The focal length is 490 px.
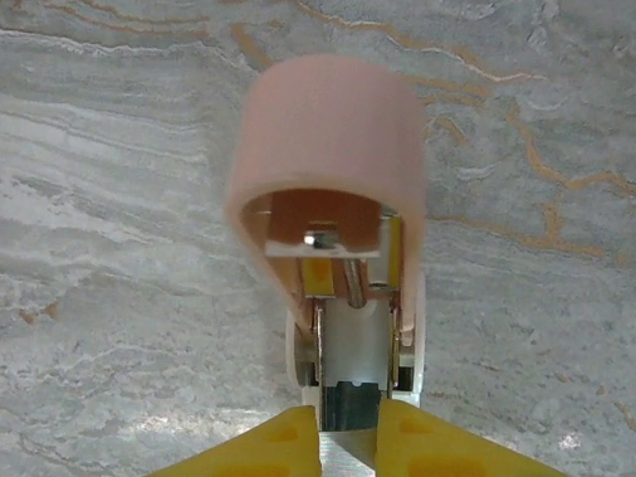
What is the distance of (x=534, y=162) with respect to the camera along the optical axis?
10.9 centimetres

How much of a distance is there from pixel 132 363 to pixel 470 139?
0.335 ft

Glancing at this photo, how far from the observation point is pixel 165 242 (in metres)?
0.13

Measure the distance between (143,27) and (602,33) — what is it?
107mm

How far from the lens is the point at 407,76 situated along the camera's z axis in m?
0.11

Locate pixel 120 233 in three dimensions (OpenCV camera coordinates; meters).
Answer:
(-0.050, -0.001, 0.128)

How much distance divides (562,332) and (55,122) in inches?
5.32

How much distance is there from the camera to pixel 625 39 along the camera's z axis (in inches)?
4.09

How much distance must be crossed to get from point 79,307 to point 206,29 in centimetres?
7.8

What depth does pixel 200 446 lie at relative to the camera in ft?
0.42

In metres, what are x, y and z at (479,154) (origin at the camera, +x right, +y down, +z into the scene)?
(0.037, -0.019, 0.111)

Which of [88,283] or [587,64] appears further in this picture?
[88,283]

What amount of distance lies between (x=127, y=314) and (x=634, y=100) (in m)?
0.13

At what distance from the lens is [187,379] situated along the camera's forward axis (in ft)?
0.42

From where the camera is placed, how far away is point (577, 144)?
10.7 cm

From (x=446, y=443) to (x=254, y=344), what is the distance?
6.2cm

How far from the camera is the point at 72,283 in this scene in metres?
0.13

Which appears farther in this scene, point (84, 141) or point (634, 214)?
point (84, 141)

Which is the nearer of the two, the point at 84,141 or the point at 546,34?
the point at 546,34

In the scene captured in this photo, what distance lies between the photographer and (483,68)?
0.359ft

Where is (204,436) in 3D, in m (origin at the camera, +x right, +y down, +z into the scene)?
(-0.030, 0.052, 0.128)
